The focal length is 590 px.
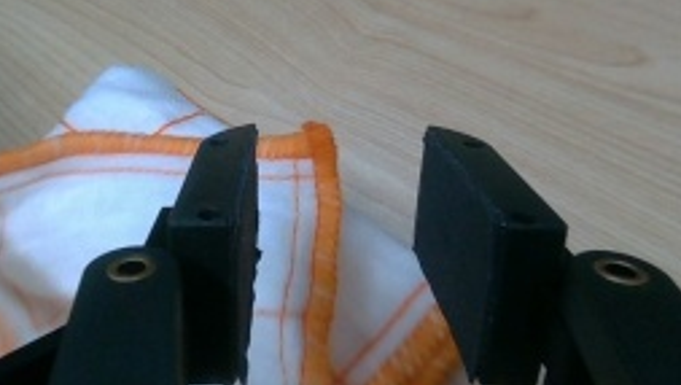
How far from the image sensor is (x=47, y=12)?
0.264 meters

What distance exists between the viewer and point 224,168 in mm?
85

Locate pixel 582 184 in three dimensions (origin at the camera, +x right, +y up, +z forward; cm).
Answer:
(7.4, 0.3, 18.8)

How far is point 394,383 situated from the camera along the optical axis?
14.9 centimetres

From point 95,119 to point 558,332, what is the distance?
152 millimetres

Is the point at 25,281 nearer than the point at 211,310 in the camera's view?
No

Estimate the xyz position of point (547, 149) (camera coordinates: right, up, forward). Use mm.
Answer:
(66, 14, 196)

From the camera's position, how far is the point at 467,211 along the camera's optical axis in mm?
85

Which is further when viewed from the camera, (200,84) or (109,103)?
(200,84)

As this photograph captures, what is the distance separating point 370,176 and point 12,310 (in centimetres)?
11.3

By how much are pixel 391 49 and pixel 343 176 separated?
61mm

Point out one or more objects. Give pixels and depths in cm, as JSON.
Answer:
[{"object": "white-orange cloth", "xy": [119, 219], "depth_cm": 14.7}]

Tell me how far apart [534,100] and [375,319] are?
3.96 inches

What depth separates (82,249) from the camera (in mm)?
145

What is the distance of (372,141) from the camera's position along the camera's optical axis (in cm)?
20.4

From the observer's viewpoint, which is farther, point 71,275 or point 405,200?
point 405,200

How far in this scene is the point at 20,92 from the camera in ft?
0.773

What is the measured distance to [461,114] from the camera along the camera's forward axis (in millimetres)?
207
